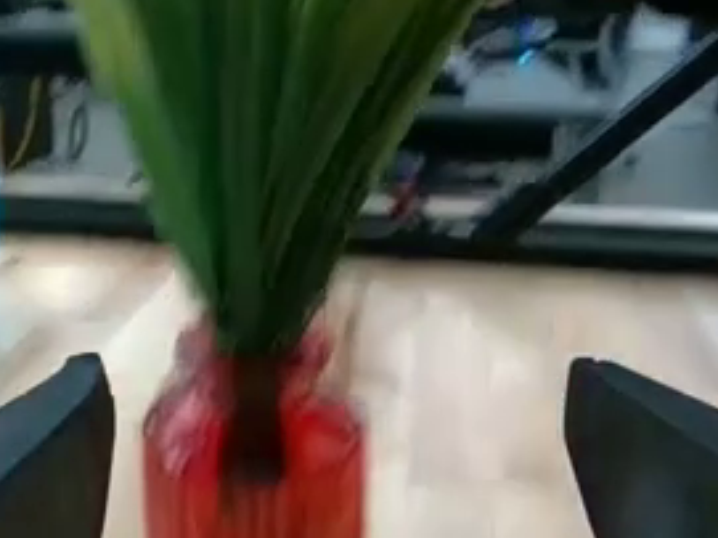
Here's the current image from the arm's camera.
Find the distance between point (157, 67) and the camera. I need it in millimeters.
133
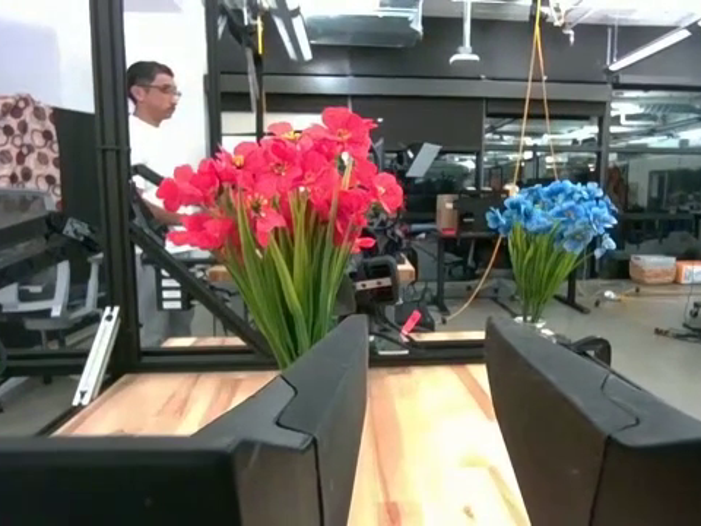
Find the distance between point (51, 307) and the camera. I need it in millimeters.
2589
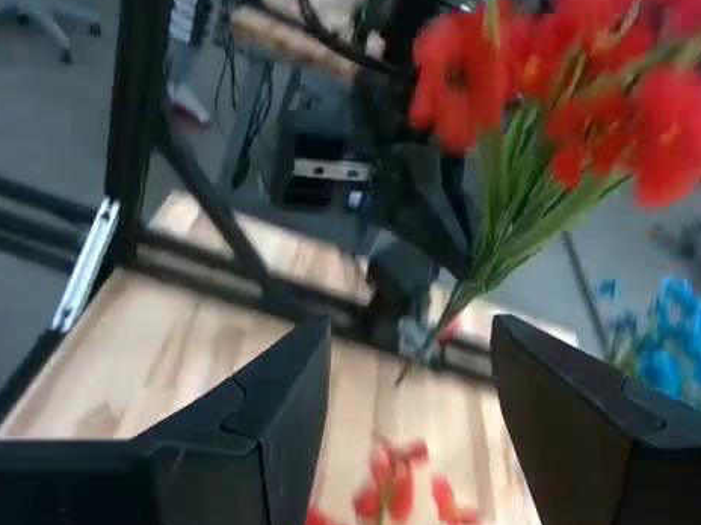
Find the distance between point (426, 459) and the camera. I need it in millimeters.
611
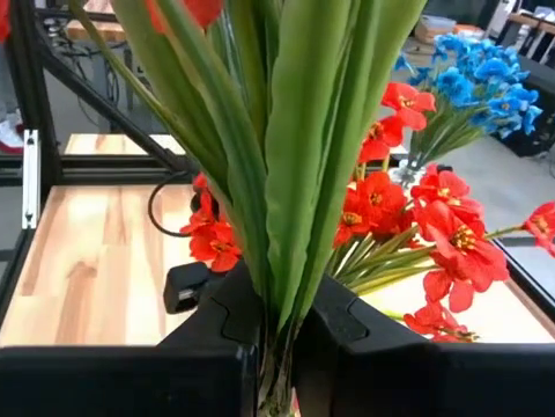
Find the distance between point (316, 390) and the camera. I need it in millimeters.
71
